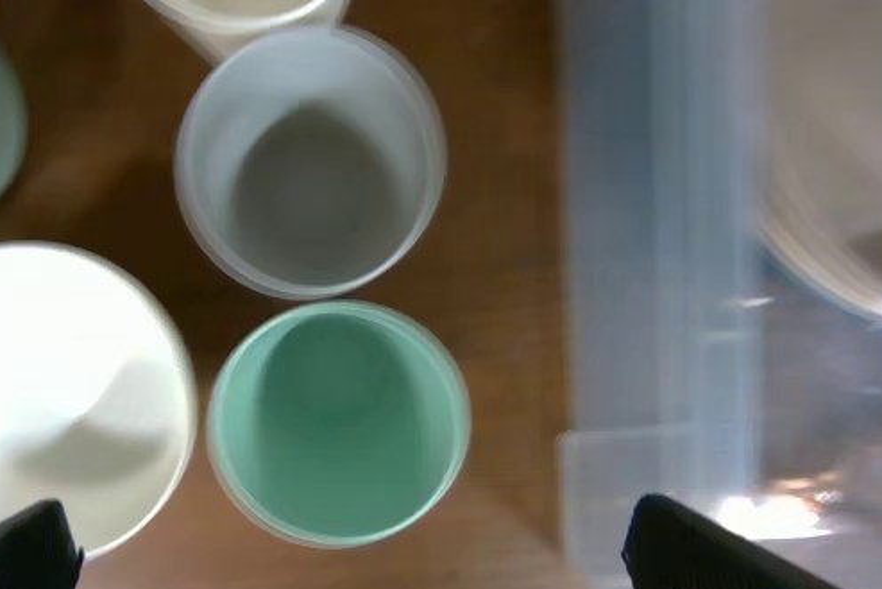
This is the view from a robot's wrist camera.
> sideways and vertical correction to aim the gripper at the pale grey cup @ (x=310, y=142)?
Slide 21 mm left and 33 mm up.
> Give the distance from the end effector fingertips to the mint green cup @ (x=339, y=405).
I'd put it at 164 mm.
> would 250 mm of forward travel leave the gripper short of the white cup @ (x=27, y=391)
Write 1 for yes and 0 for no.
0
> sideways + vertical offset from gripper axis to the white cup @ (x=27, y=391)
The sideways and vertical offset from the gripper's axis to the white cup @ (x=27, y=391) is 145 mm left and 65 mm down.
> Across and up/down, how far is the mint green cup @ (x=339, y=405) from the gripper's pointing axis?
It's 9 mm left and 74 mm down in the gripper's frame.
